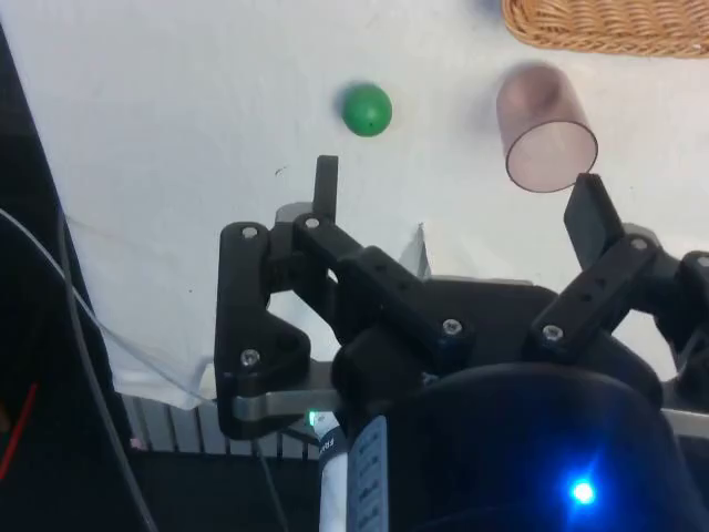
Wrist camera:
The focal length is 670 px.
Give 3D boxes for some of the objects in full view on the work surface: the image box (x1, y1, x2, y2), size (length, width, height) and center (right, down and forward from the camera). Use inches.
1. clear pink plastic cup: [496, 63, 598, 192]; [2.8, 2.6, 3.8]; [6.0, -4.5, 21.8] in
2. green ball: [342, 84, 392, 136]; [1.6, 1.2, 1.5]; [0.5, -5.4, 22.9] in

